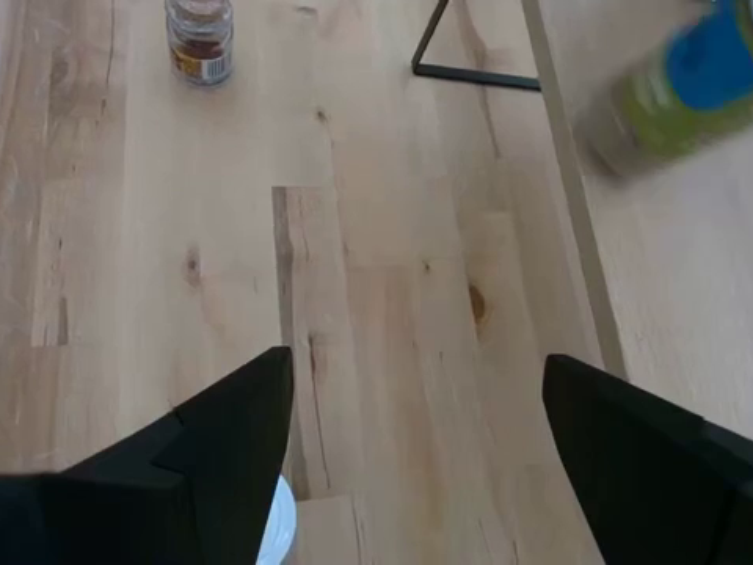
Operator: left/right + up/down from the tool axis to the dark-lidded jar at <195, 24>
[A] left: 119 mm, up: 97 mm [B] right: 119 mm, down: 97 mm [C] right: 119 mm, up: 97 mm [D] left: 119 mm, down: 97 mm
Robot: A
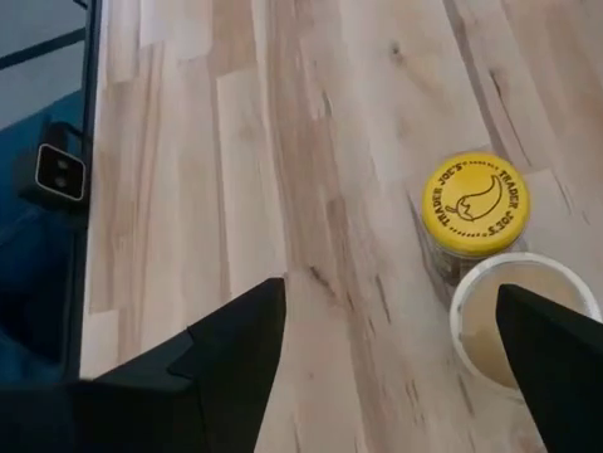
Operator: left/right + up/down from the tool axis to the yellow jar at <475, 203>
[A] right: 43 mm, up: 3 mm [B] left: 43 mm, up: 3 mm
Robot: A
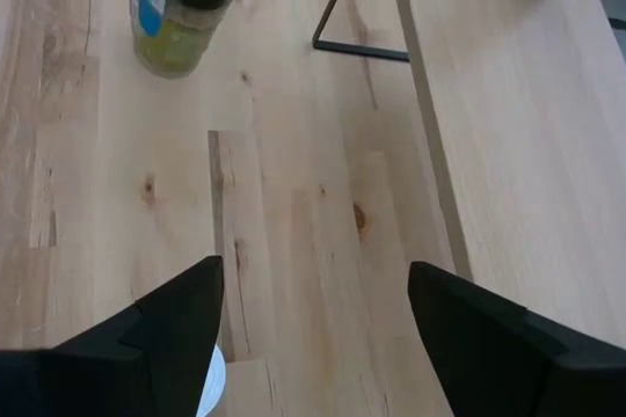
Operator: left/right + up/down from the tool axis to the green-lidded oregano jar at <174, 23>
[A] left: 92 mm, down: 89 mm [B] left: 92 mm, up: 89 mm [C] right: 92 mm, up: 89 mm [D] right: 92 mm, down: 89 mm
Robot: B
